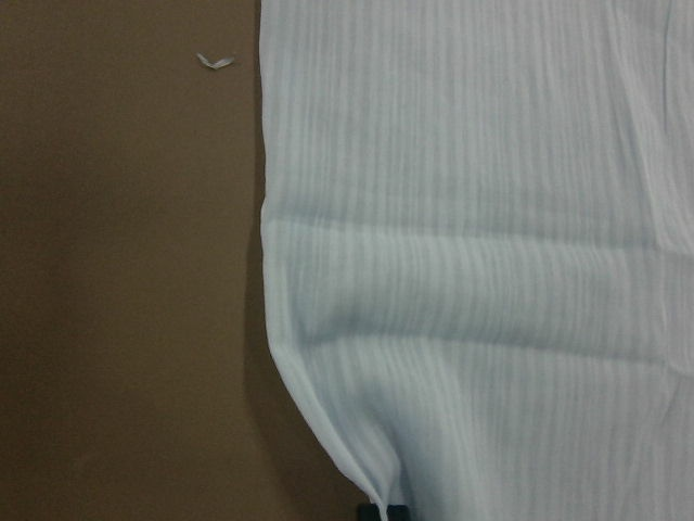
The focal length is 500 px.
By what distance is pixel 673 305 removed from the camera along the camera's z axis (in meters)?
0.187

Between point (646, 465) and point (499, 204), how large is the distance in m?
0.104

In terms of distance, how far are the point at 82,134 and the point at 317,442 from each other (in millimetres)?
135

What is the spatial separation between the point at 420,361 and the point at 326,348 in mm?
32

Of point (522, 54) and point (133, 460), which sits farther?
point (522, 54)

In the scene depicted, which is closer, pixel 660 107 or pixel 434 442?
pixel 434 442

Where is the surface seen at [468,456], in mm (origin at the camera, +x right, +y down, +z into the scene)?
(39, 62, 162)

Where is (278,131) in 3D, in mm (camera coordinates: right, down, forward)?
(-26, -49, 187)

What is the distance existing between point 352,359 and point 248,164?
7.9 cm

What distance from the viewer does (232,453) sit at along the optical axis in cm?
16.0

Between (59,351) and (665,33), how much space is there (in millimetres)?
268

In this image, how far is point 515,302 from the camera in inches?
7.09

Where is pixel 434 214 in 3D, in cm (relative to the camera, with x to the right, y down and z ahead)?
(3.2, -1.8, 18.5)

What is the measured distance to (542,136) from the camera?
198 millimetres

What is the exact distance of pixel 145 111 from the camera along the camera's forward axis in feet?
0.604

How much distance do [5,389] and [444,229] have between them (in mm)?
154

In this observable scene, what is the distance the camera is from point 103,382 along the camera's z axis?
161 millimetres

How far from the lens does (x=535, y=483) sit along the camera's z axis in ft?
0.546

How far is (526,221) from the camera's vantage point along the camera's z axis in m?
0.189

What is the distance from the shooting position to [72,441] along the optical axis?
0.512 feet
